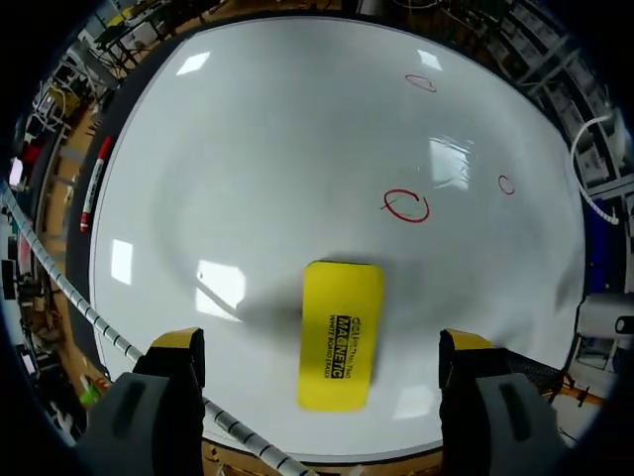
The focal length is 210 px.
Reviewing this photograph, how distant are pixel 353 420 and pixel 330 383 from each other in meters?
0.076

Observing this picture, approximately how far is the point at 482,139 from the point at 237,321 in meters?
0.310

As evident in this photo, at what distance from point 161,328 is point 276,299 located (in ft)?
0.402

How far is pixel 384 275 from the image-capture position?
0.150 m

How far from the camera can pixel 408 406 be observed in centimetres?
13.9

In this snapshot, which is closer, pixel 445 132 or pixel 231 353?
pixel 231 353

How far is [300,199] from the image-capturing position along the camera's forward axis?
6.02 inches

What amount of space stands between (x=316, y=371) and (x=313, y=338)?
24mm

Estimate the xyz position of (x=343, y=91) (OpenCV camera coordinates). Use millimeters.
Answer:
(21, -146, 164)

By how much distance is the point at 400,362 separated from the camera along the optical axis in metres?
0.144

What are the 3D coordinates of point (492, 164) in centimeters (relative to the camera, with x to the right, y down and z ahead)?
(19.1, -8.8, 16.3)

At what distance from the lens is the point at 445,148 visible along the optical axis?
0.529 feet

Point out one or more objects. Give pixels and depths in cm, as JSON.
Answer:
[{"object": "whiteboard", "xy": [298, 130], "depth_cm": 15.8}]

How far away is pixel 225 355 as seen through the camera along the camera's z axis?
141 millimetres

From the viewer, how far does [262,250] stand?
149mm

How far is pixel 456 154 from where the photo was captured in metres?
0.161
